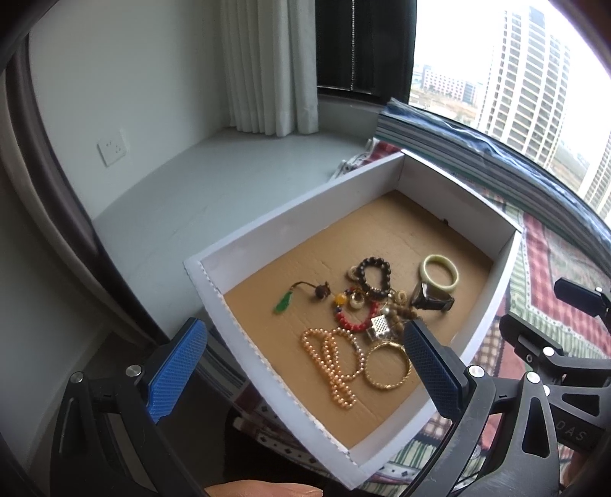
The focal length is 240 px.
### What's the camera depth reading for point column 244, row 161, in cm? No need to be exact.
64 cm

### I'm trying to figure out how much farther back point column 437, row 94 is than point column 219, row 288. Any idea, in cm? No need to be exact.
24 cm

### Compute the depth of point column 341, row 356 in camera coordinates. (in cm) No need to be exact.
29 cm

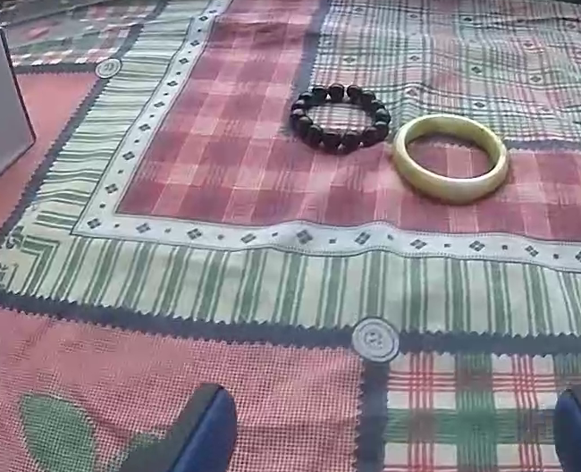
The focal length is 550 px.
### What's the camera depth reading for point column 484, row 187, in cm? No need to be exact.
32 cm

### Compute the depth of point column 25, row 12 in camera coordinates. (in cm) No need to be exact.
56 cm

